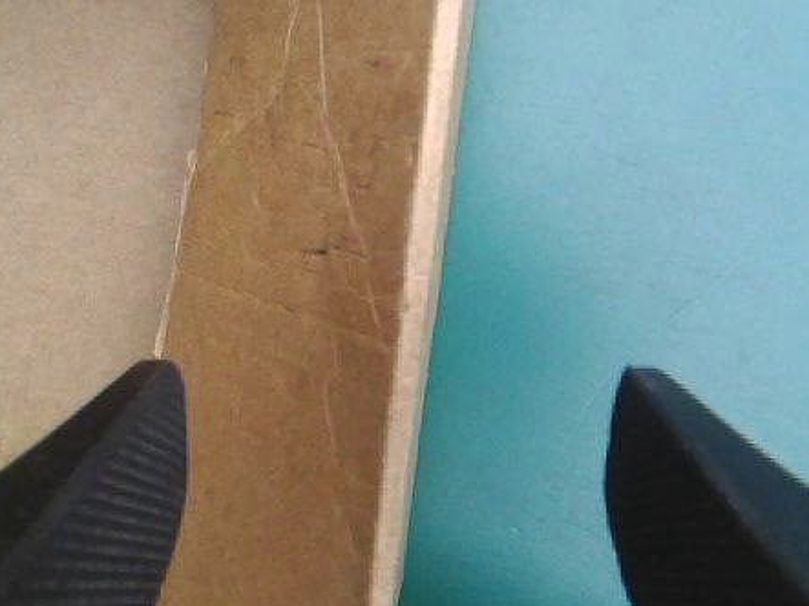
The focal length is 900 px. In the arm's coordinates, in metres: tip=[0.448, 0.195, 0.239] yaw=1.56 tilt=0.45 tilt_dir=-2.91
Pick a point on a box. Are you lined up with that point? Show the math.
Box: at (136, 42)
Going straight down, the gripper lands at: (445, 338)
Offset right in the picture ≈ -0.089 m
Offset up in the picture ≈ 0.084 m
Picture right, in the arm's axes = (cos(yaw), sin(yaw)) = (cos(1.56), sin(1.56)) = (0.011, 1.000)
Picture up, in the arm's axes = (-sin(yaw), cos(yaw)) = (-1.000, 0.011)
Move = offset right × picture right + offset up × picture up = -0.089 × (0.011, 1.000) + 0.084 × (-1.000, 0.011) = (-0.085, -0.088) m
Goal = tip + move = (0.448, 0.195) + (-0.085, -0.088) = (0.363, 0.107) m
Length of the move = √((-0.085)² + (-0.088)²) = 0.122 m
Lined up (within 0.02 m)? 0.122 ≥ 0.02, so no
